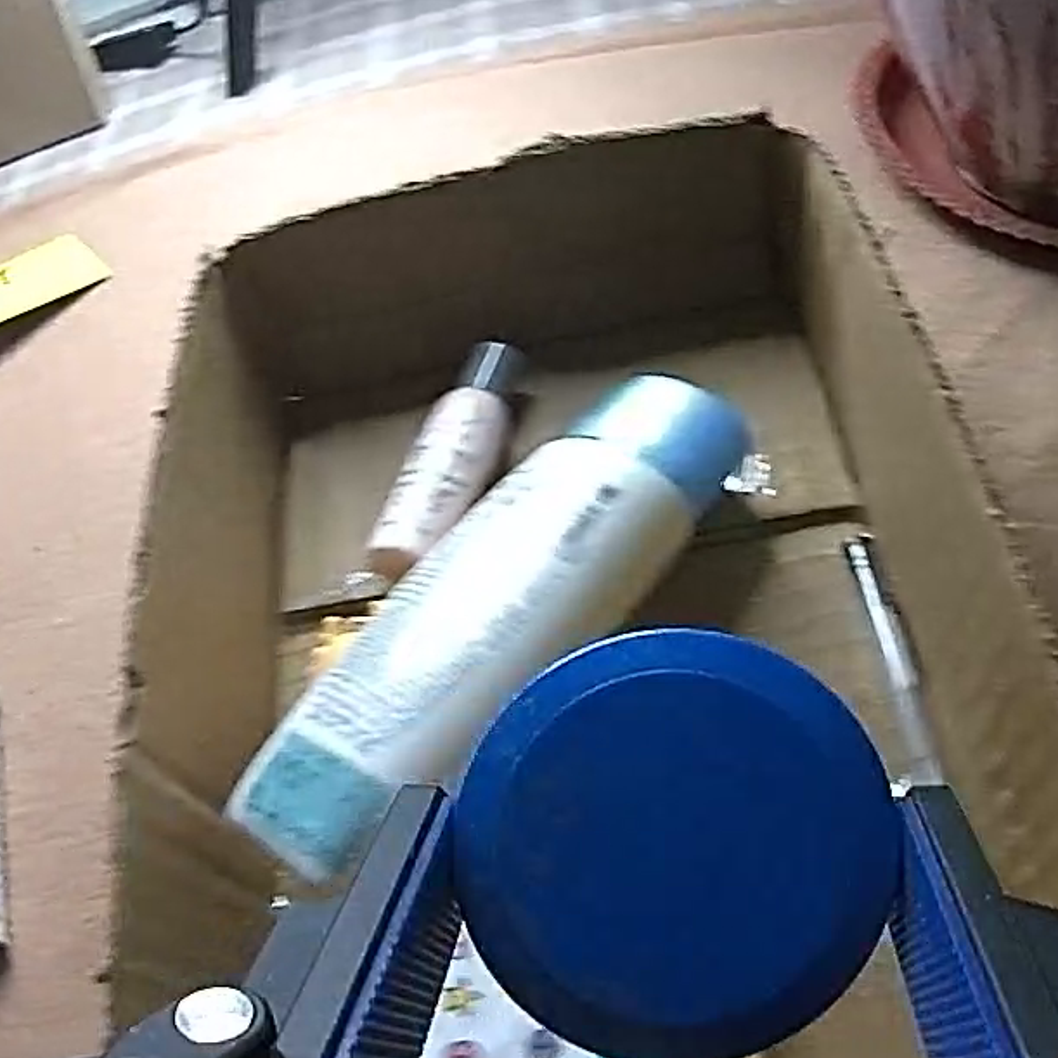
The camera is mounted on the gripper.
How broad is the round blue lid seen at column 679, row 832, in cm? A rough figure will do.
about 5 centimeters
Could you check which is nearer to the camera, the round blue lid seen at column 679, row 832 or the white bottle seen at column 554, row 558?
the round blue lid
